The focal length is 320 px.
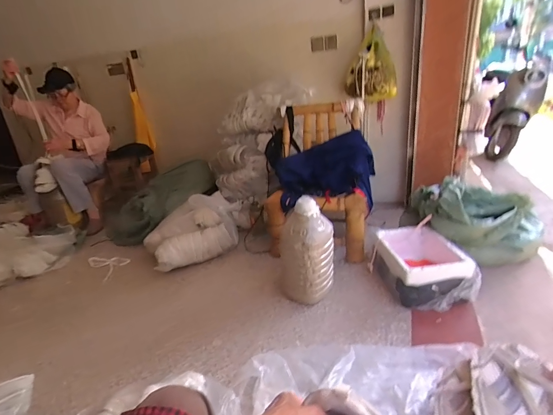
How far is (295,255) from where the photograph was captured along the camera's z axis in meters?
1.166

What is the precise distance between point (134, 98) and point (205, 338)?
6.639 feet

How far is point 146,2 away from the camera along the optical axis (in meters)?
2.327

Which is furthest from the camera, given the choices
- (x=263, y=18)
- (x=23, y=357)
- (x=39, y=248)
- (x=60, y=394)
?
(x=263, y=18)

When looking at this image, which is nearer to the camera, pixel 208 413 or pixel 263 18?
pixel 208 413

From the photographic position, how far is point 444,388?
378mm

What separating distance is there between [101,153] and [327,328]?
6.139ft

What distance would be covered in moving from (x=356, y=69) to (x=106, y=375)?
1.738 meters

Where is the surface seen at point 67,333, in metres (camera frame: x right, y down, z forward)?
(-0.784, 0.474, 1.204)

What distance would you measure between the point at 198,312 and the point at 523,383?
3.611 feet

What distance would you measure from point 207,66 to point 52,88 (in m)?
1.066

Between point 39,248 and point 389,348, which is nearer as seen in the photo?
point 389,348

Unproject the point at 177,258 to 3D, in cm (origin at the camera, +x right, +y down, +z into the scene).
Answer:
(-45.5, 23.6, 147.4)

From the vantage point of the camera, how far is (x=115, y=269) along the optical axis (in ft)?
5.310

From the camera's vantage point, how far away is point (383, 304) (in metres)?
1.172

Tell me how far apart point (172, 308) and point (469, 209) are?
4.516 ft

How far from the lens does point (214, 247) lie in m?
1.584

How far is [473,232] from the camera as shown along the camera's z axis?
4.285 ft

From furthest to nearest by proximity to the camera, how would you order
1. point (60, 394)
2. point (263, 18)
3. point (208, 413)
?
point (263, 18) > point (60, 394) > point (208, 413)

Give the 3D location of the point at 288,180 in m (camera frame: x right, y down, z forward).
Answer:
(0.057, -0.128, 1.523)

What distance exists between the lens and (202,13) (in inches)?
90.79

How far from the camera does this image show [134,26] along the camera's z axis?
2.426 meters

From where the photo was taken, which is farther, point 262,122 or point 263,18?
point 263,18
